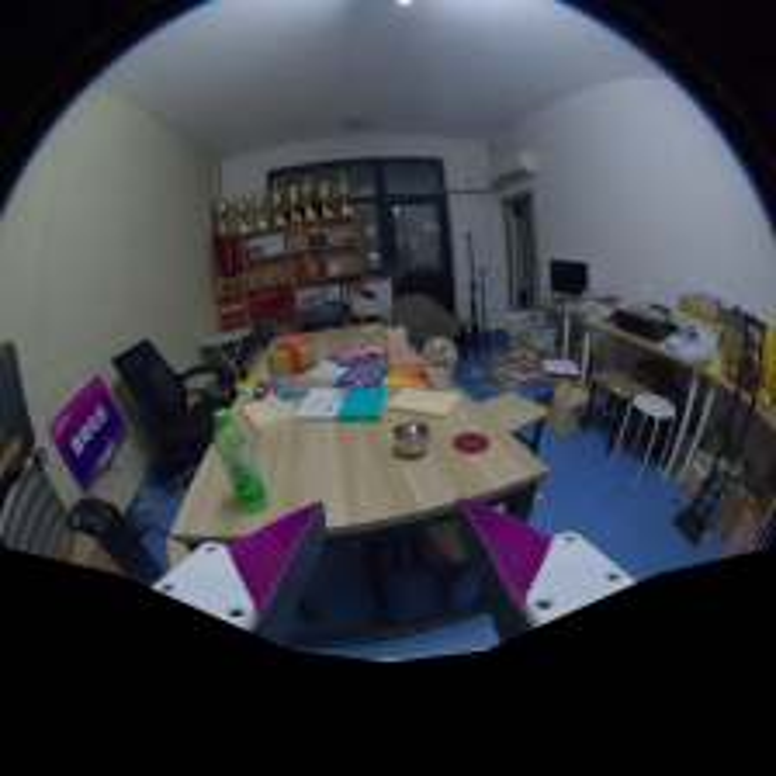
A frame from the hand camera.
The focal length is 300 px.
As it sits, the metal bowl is 5.5 centimeters tall.
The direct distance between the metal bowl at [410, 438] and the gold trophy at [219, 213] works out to 367.3 centimeters.
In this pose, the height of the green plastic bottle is 20.3 centimeters.
